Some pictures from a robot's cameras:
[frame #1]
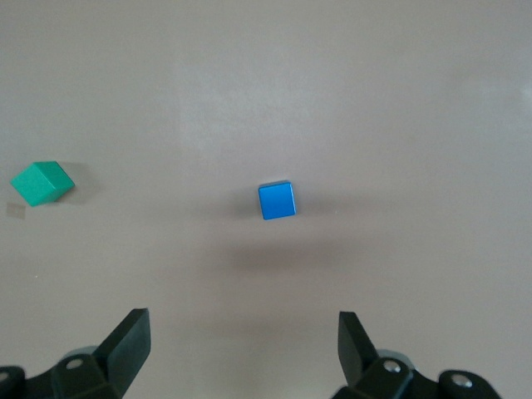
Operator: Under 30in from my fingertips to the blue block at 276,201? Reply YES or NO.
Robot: YES
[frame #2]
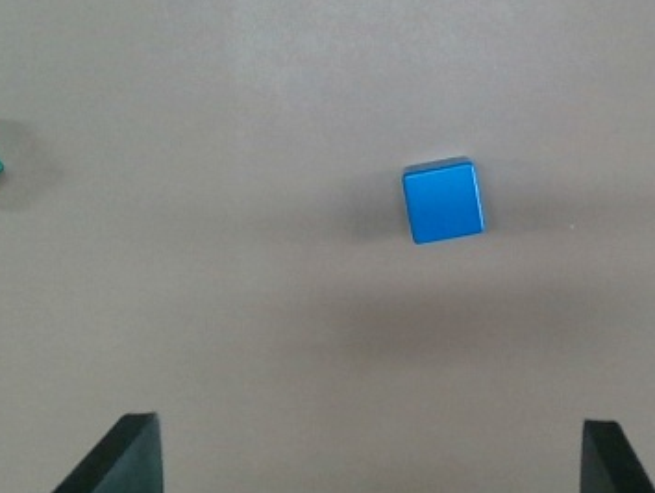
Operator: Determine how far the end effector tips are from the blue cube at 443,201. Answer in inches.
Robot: 13.0
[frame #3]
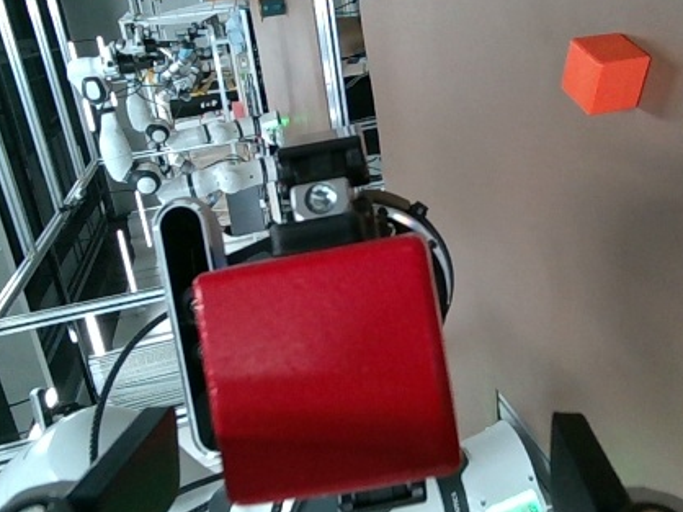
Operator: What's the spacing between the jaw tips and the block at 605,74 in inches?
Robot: 16.5
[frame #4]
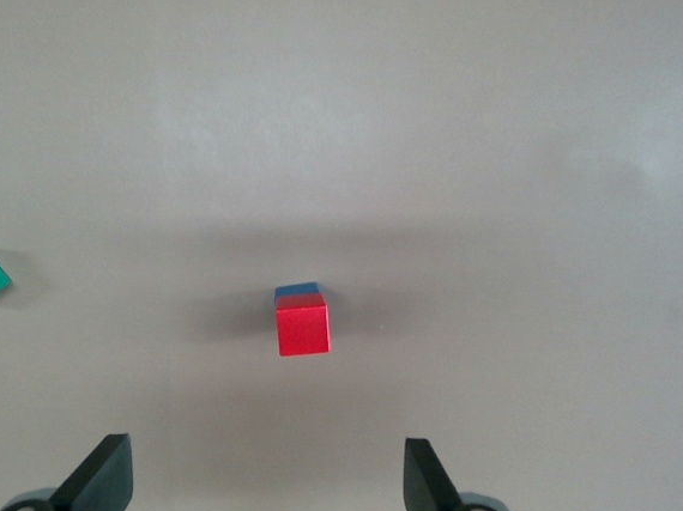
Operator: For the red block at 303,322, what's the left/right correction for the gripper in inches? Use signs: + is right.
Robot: 0.6
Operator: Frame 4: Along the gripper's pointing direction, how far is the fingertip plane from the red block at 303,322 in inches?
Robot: 11.1
